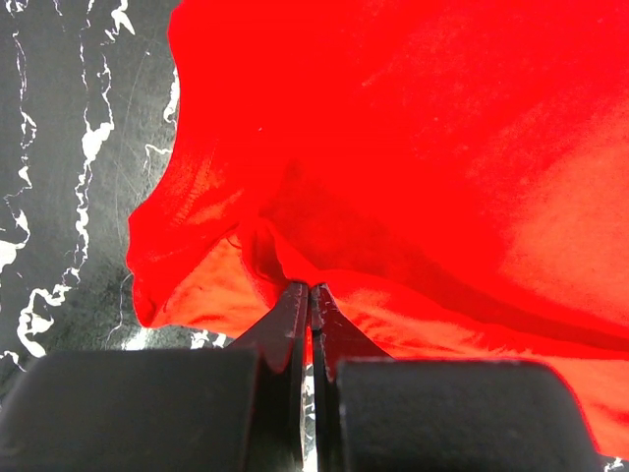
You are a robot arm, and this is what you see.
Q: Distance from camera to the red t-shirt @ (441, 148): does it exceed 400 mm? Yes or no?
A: no
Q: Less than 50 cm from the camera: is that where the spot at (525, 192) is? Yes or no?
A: yes
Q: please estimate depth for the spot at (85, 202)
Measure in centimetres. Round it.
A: 24
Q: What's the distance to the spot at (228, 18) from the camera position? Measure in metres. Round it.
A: 0.20
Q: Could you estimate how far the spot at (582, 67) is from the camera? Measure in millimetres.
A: 211
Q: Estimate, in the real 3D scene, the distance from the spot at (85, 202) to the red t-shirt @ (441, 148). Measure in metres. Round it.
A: 0.23
